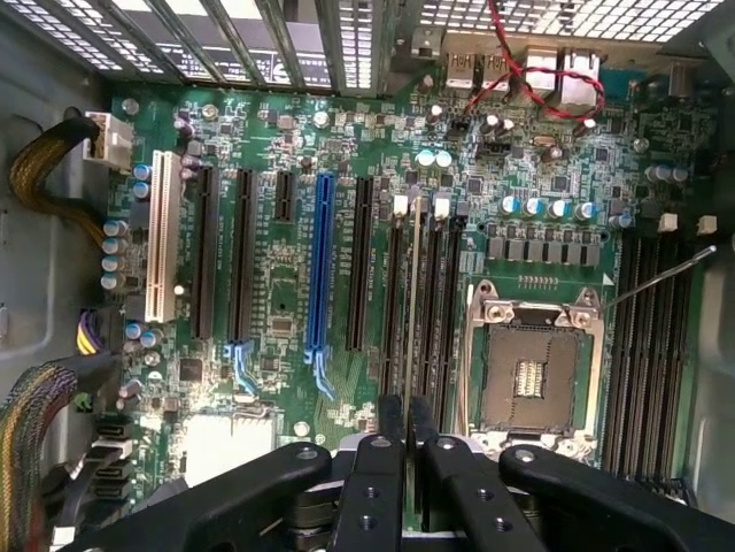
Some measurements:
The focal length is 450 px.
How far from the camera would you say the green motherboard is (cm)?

23.8 cm

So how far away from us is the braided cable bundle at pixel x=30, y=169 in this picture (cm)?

16.7 cm

